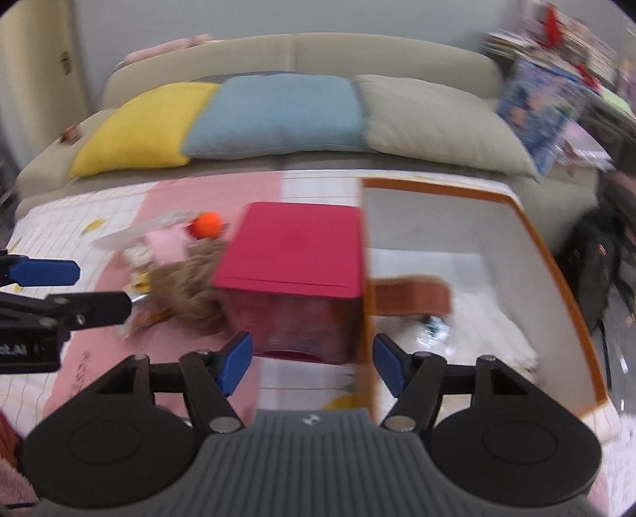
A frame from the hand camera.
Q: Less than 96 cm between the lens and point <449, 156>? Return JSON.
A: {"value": true}
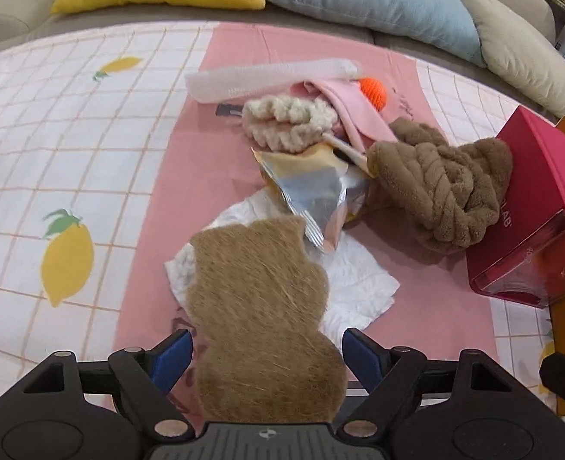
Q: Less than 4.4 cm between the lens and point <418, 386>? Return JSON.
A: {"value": false}
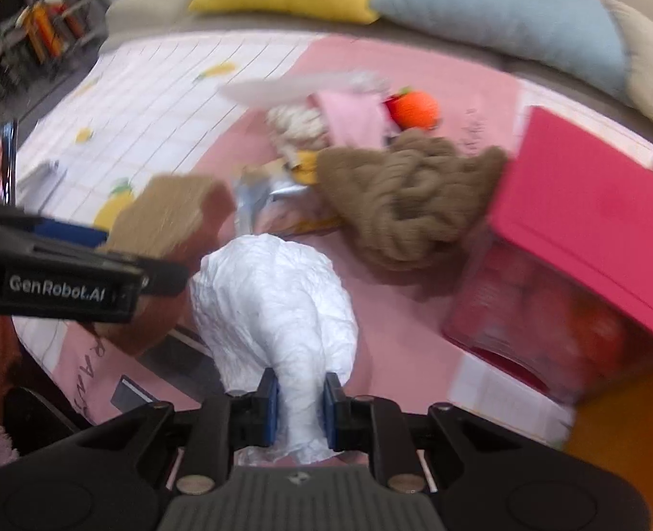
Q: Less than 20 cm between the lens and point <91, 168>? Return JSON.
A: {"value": false}
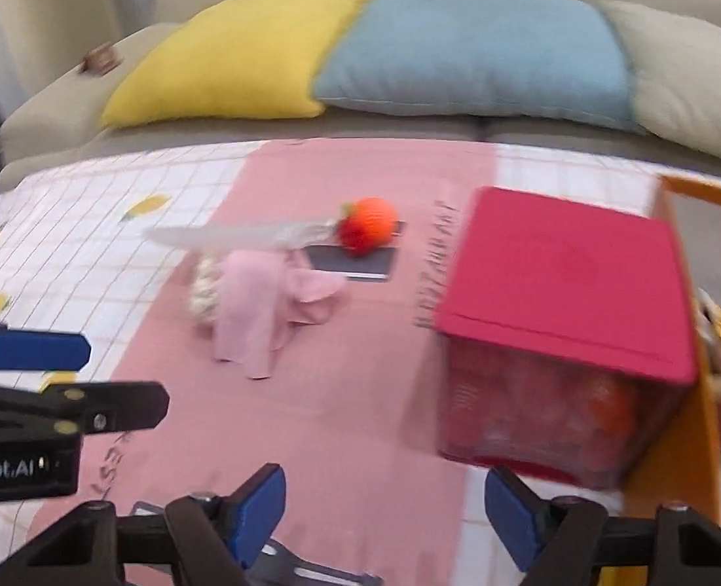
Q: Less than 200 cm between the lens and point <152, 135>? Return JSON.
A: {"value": true}
